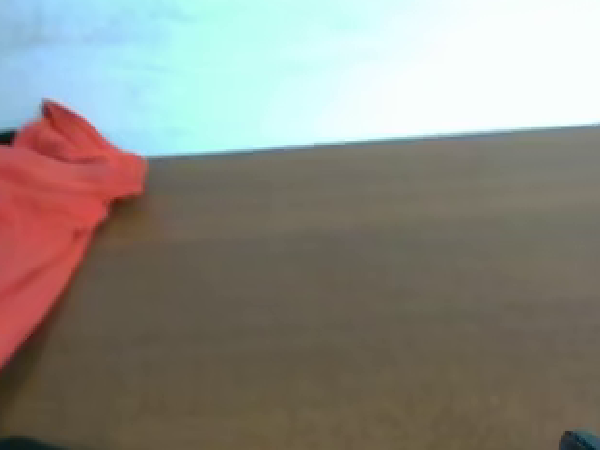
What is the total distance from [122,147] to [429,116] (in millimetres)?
295

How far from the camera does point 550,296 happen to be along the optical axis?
0.418 m

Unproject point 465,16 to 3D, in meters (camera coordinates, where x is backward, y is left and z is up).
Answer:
(-0.564, -0.143, 0.181)

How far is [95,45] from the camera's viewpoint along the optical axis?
0.537m

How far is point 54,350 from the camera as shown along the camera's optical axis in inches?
14.74

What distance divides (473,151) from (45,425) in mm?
437

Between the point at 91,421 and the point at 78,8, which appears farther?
the point at 78,8

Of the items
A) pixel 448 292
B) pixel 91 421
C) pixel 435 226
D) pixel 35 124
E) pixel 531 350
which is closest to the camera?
pixel 91 421

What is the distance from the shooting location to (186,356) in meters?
0.371

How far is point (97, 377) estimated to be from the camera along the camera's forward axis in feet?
1.168

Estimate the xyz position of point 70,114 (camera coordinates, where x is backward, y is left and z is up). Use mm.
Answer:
(-557, 209, 100)

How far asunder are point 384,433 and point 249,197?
0.256 metres

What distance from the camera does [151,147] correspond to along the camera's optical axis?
1.955ft

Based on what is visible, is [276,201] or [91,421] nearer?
[91,421]

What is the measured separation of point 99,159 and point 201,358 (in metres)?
0.240

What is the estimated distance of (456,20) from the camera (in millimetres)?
565

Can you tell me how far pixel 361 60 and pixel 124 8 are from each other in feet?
0.696

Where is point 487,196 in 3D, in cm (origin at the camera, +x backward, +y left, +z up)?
(-52.6, -15.2, 2.3)

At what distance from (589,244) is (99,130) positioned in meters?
0.425

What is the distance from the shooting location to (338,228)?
486mm

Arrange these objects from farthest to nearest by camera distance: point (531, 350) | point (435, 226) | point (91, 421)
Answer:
point (435, 226), point (531, 350), point (91, 421)

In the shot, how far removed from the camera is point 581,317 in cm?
40.0

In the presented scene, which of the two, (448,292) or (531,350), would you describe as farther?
(448,292)
